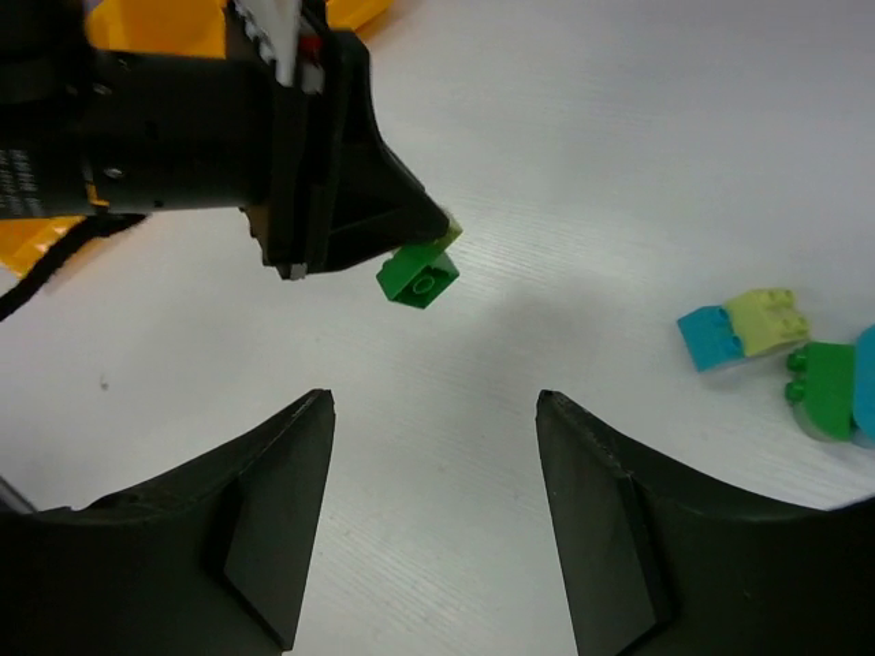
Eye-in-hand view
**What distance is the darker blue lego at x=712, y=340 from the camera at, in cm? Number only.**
28.3

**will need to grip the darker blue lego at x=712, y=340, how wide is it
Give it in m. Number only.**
0.024

